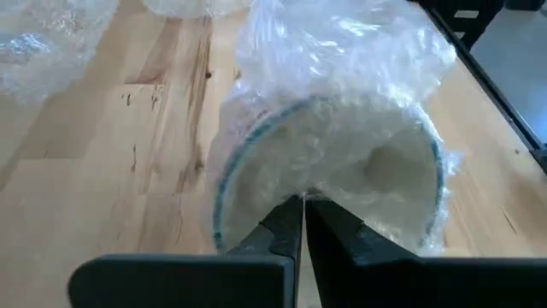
How much distance separates the camera from the surface at (496, 267) in centimeters?
3 centimetres.
What's the distance from my viewpoint to the surface at (532, 213) in centimeters?
20 centimetres.
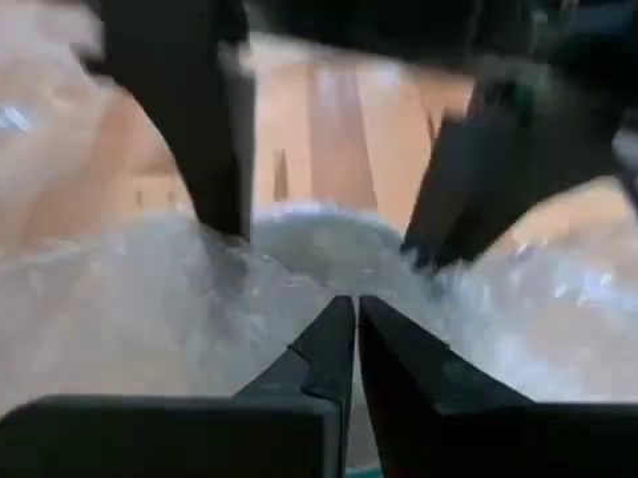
How much distance separates the camera from the surface at (343, 79) in centimeters?
37 centimetres.
What's the distance from my viewpoint to the surface at (399, 202) in centimeters?
29 centimetres.
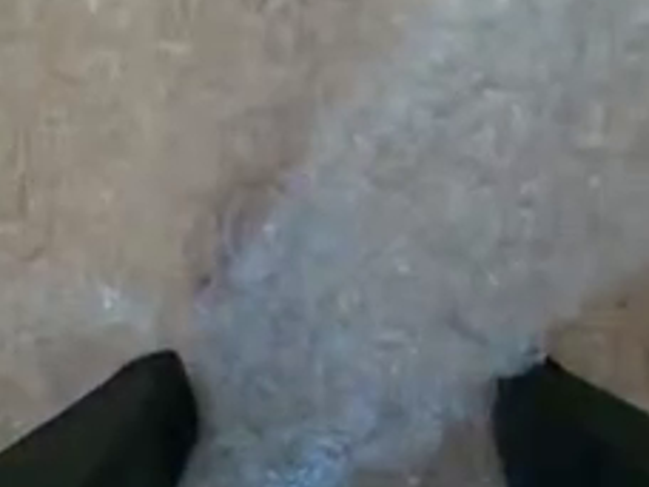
How much distance separates the camera from the surface at (152, 445) in centimeters?
9 centimetres.
What's the distance from my viewpoint to the surface at (229, 385) in centimeters?
11 centimetres.
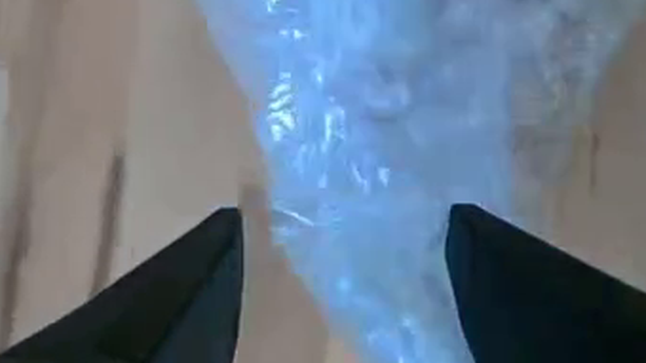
How much distance separates the camera from the surface at (6, 308) in centimeters?
23 centimetres.
What's the distance from my viewpoint to the surface at (576, 95) in centimeters?
24 centimetres.
